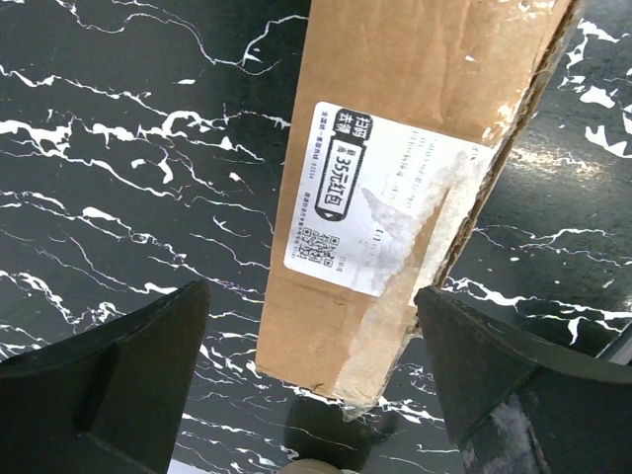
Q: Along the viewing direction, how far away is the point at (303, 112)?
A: Around 5.3 in.
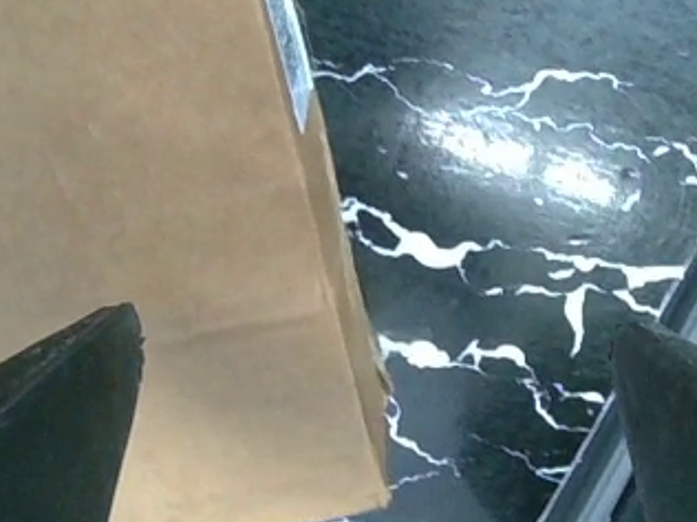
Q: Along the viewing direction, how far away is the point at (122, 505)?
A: Around 7.2 in.
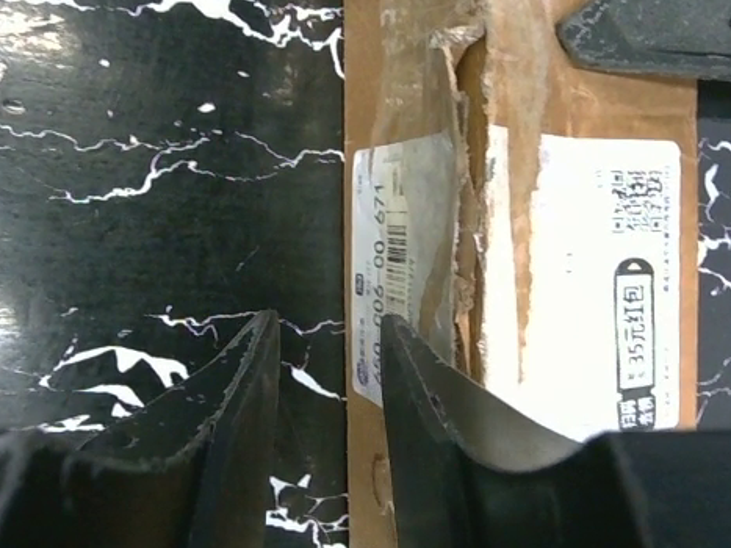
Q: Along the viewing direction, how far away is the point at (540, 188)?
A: Around 5.7 in.
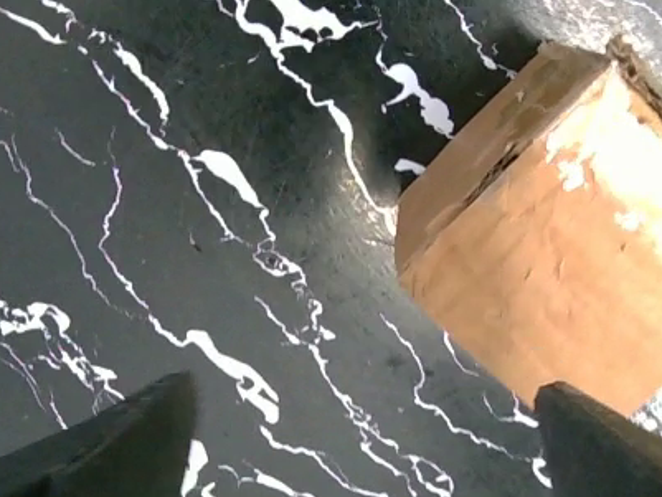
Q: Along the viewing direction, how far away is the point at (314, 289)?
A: Around 9.7 in.
